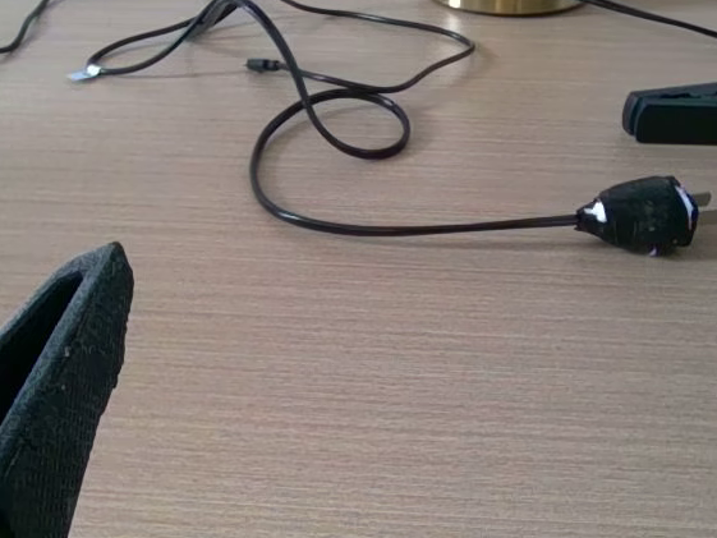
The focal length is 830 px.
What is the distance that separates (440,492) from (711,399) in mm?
93

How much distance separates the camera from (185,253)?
319 mm

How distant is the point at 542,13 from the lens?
512 millimetres

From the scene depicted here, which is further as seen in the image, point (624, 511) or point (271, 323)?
point (271, 323)

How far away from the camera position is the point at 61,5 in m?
0.537

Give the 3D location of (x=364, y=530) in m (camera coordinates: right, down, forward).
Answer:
(0.001, 0.070, 0.216)

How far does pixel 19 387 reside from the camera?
0.294 ft

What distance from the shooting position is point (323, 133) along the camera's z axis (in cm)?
38.3

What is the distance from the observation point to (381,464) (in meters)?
0.235

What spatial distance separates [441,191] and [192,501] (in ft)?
0.587

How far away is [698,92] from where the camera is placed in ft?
1.253

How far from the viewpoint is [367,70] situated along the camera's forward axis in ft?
1.487

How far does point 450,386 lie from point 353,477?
4.7 cm

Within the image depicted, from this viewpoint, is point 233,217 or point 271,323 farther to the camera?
point 233,217

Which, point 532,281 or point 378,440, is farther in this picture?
point 532,281

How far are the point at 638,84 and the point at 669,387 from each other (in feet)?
0.741

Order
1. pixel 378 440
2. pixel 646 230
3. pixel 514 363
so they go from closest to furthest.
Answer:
pixel 378 440 → pixel 514 363 → pixel 646 230

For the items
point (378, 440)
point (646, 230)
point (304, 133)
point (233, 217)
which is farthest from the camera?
point (304, 133)

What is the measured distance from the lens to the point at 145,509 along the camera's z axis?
224 millimetres

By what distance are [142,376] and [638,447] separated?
15.5cm

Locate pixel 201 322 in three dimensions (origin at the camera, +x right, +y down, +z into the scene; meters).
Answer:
(-0.055, 0.019, 0.286)

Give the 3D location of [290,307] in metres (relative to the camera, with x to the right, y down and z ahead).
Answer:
(-0.024, 0.014, 0.292)

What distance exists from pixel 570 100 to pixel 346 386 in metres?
0.230
